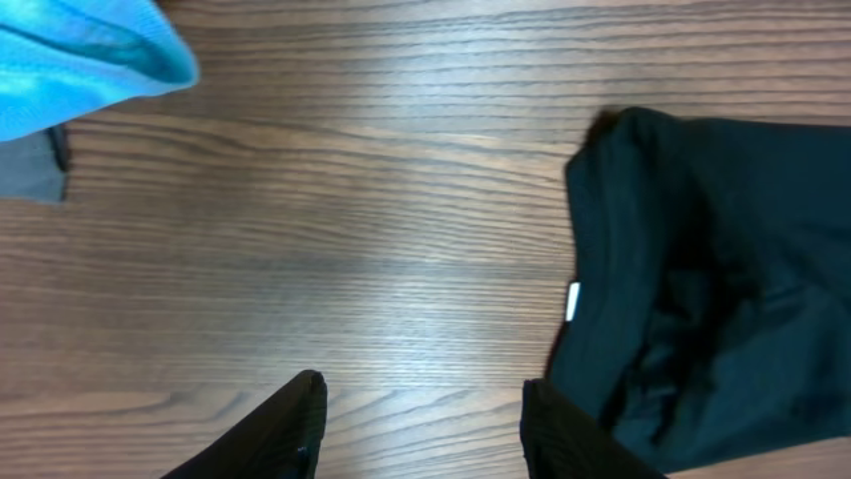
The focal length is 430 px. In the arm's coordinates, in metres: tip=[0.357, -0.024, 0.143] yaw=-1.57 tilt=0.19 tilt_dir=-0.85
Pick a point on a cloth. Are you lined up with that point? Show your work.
Cloth: at (701, 361)
Where the gripper would land: (388, 211)
Offset right in the picture ≈ 0.210 m
Offset up in the picture ≈ -0.110 m
Picture right, in the arm's axes = (cos(yaw), sin(yaw)) = (cos(-1.57), sin(-1.57)) = (0.001, -1.000)
Picture up, in the arm's axes = (-sin(yaw), cos(yaw)) = (1.000, 0.001)
Move = offset right * picture right + offset up * picture up = 0.210 * (0.001, -1.000) + (-0.110) * (1.000, 0.001) = (-0.110, -0.210) m
Target = tip + move = (0.357, -0.024) + (-0.110, -0.210) = (0.247, -0.234) m
Length of the move = sqrt((-0.110)^2 + (-0.210)^2) = 0.237 m
Lined up (within 0.02 m)? 0.237 >= 0.02, so no
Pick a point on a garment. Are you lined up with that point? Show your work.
Garment: at (33, 155)
Where the gripper would land: (388, 211)
Offset right in the picture ≈ -0.157 m
Offset up in the picture ≈ 0.035 m
Picture right, in the arm's axes = (cos(yaw), sin(yaw)) = (cos(-1.57), sin(-1.57)) = (0.001, -1.000)
Picture up, in the arm's axes = (-sin(yaw), cos(yaw)) = (1.000, 0.001)
Move = offset right * picture right + offset up * picture up = -0.157 * (0.001, -1.000) + 0.035 * (1.000, 0.001) = (0.035, 0.157) m
Target = tip + move = (0.357, -0.024) + (0.035, 0.157) = (0.392, 0.133) m
Length of the move = sqrt(0.035^2 + 0.157^2) = 0.161 m
Lined up (within 0.02 m)? 0.161 >= 0.02, so no
